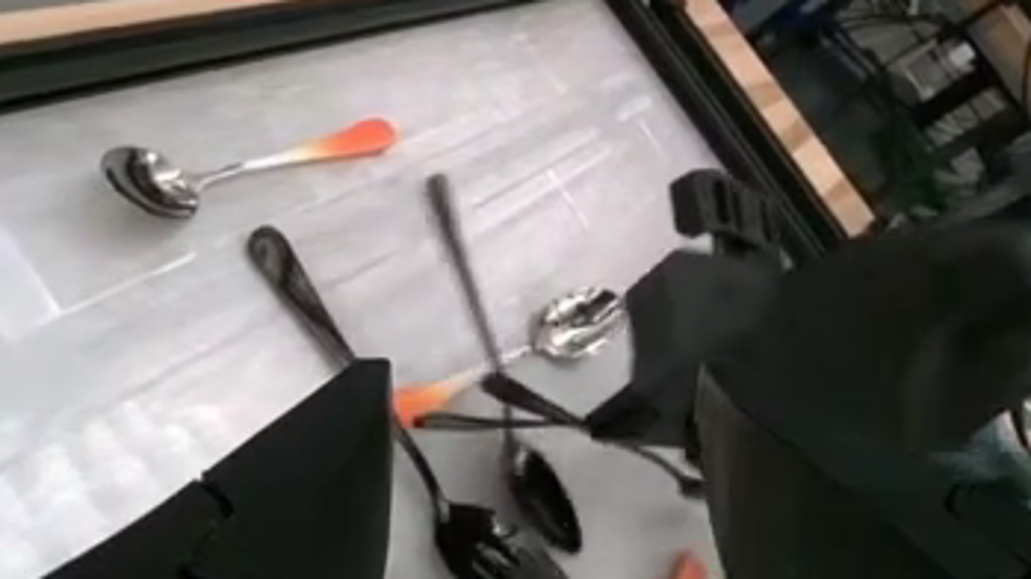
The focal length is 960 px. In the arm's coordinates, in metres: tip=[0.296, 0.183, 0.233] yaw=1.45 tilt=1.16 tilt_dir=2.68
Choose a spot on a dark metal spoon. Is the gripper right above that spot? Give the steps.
Dark metal spoon: at (539, 491)
Going straight down, the gripper lands: below the picture
Gap right in the picture ≈ 0.194 m
Gap up in the picture ≈ 0.125 m
Picture right, in the arm's axes = (cos(yaw), sin(yaw)) = (cos(1.45), sin(1.45)) = (0.121, 0.993)
Picture up, in the arm's axes = (-sin(yaw), cos(yaw)) = (-0.993, 0.121)
Move = gap right × picture right + gap up × picture up = 0.194 × (0.121, 0.993) + 0.125 × (-0.993, 0.121) = (-0.101, 0.208) m
Target = tip + move = (0.296, 0.183) + (-0.101, 0.208) = (0.195, 0.391) m
Distance to move = √((-0.101)² + 0.208²) = 0.231 m
Lined up (within 0.02 m)? 0.231 ≥ 0.02, so no
